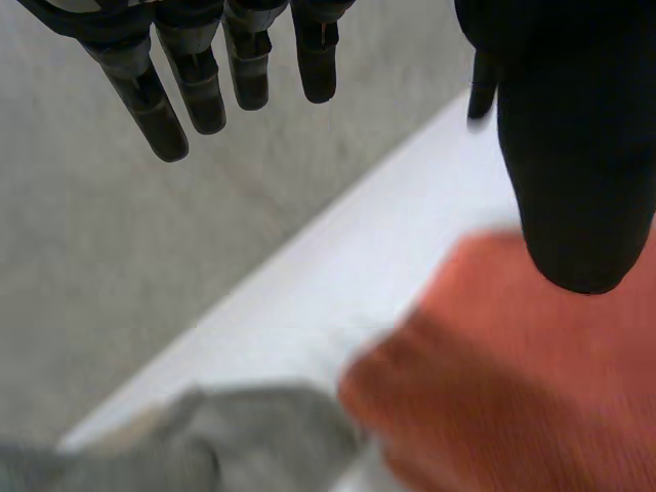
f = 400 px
(1) Guess how far the grey cloth seen at (236, 441) is from the lens.
A: 31.4 cm
B: 3.7 cm
C: 7.6 cm
D: 15.4 cm
Solution: A
(2) Which is closest to the camera between the point at (376, 56) and the point at (41, 188)?
A: the point at (41, 188)
B: the point at (376, 56)
Solution: A
(3) What's the range from the camera to the point at (79, 124)?
A: 29.4 cm
B: 14.7 cm
C: 58.4 cm
D: 7.4 cm
Solution: C
(4) Can you measure the grey cloth seen at (236, 441) to the point at (49, 334)?
A: 46.1 cm
B: 4.7 cm
C: 10.0 cm
D: 21.5 cm
Solution: A
(5) what is distance of the point at (294, 101) to the camera
A: 45.4 cm
B: 70.7 cm
Solution: B
(6) In this picture, how far from the camera is the point at (382, 181)?
A: 69.1 cm
B: 111.5 cm
Solution: A
